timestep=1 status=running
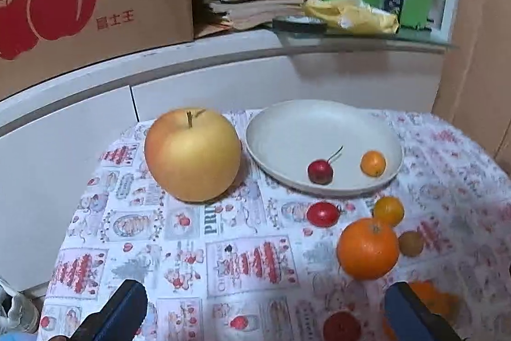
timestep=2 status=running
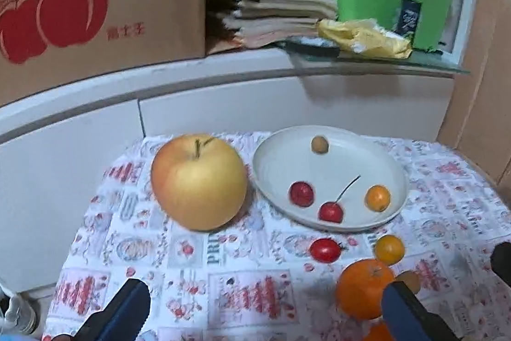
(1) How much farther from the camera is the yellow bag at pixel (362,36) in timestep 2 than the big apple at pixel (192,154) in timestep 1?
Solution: 160 millimeters
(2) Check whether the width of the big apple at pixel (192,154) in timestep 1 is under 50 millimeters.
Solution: No
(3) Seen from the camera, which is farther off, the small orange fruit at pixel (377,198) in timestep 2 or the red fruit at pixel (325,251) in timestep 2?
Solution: The small orange fruit
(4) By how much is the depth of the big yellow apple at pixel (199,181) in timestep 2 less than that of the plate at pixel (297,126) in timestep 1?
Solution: 144 millimeters
